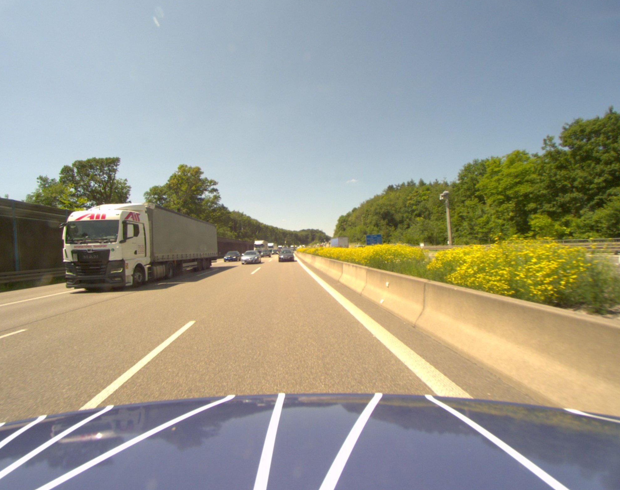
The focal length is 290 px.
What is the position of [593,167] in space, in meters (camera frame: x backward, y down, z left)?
(-25.94, -6.22, -22.73)

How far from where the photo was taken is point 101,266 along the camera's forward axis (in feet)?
35.1

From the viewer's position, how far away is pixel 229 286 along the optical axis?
1246cm

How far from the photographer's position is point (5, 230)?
46.5 ft

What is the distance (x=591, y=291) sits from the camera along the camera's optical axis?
3.42 metres

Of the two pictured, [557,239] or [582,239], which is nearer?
[582,239]

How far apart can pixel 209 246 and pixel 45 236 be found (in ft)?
36.3

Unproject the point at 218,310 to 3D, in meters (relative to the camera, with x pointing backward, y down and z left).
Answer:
(-7.59, 1.81, 2.57)

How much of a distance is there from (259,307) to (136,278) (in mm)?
7497

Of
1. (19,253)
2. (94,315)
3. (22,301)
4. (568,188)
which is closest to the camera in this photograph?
(94,315)

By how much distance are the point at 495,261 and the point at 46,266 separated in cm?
2316

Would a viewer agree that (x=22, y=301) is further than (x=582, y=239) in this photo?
No

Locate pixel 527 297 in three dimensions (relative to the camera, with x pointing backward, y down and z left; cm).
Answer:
(-393, 68, -272)

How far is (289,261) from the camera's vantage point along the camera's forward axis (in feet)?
110

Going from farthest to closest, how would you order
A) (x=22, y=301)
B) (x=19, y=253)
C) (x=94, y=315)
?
(x=19, y=253) → (x=22, y=301) → (x=94, y=315)

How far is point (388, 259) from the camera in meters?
9.10

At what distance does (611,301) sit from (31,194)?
253ft

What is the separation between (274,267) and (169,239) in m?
10.2

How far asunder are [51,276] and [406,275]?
775 inches

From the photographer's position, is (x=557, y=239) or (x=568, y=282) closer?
(x=568, y=282)

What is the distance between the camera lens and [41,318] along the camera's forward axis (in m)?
7.01

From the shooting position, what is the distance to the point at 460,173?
6231 centimetres

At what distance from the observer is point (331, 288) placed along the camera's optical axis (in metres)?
11.2
